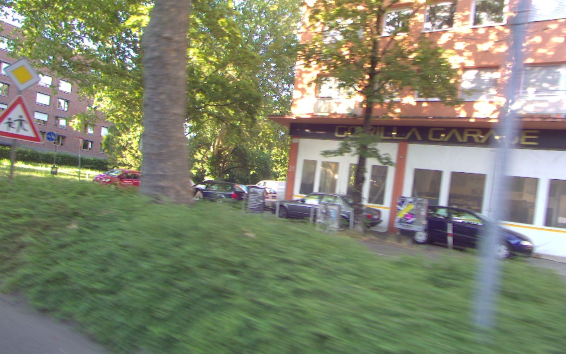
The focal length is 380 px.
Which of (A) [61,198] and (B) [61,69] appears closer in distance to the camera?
(A) [61,198]

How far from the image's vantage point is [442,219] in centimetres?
1296

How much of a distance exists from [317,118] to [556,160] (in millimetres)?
9417

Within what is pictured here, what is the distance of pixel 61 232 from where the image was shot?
4.82 metres

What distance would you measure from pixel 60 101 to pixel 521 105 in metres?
78.6

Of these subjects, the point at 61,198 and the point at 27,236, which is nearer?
the point at 27,236

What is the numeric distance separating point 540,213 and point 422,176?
26.0 feet

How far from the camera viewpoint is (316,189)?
18.4 meters

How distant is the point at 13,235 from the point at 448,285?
565cm

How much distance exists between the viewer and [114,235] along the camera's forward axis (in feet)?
14.5

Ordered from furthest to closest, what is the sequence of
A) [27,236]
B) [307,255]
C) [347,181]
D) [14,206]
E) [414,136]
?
[347,181] > [414,136] > [14,206] > [27,236] > [307,255]

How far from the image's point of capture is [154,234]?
3.89 metres

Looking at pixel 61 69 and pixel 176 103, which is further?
pixel 61 69

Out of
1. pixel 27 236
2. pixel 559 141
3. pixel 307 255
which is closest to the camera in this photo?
pixel 307 255

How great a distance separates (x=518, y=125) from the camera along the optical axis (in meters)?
2.69

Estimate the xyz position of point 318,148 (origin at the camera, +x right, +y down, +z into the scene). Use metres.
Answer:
(1.74, -1.31, 18.54)

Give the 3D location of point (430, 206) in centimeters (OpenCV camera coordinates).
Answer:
(536, 102, 1352)

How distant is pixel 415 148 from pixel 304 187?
5.92m

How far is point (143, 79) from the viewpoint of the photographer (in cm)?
643

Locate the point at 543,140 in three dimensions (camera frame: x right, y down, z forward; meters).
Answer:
(9.38, -1.27, 13.33)

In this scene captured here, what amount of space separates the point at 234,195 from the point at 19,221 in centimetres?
1466

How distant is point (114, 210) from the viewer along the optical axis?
5.42m

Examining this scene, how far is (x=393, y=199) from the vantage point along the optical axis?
16211 millimetres
